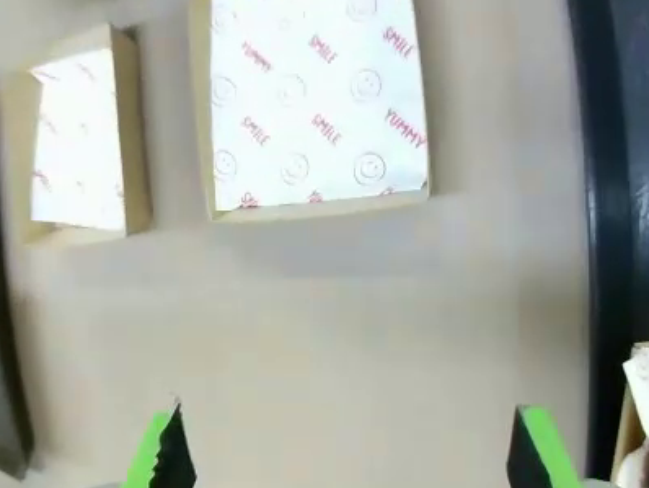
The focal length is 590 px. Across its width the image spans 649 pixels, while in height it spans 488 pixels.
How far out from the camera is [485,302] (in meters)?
0.287

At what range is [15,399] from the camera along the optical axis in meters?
0.491

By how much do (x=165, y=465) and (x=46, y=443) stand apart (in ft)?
1.549

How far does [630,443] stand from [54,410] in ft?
1.518

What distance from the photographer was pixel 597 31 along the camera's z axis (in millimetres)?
230

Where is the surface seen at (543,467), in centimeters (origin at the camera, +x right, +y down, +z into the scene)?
(4.2, 4.3, 10.4)

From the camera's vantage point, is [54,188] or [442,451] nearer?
[442,451]

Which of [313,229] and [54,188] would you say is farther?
[54,188]

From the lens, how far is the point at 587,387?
0.265m

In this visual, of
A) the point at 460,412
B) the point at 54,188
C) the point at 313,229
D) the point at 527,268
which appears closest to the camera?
the point at 527,268

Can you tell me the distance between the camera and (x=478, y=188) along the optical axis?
0.282 metres

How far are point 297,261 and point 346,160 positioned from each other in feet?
0.216

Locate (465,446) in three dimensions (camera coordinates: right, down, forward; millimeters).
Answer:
(76, 109, 300)

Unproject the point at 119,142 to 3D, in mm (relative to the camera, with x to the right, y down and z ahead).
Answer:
(-132, -65, 363)

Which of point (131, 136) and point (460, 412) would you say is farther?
point (131, 136)

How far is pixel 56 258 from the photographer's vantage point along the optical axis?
452mm

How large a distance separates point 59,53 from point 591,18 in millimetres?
374

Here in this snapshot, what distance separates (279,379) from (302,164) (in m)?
0.131

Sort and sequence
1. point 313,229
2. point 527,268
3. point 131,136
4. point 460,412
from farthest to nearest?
point 131,136
point 313,229
point 460,412
point 527,268

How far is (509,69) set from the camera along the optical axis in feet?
0.876

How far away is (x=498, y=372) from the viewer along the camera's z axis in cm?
28.7

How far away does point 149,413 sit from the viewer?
0.417 metres

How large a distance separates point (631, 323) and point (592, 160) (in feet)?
0.258
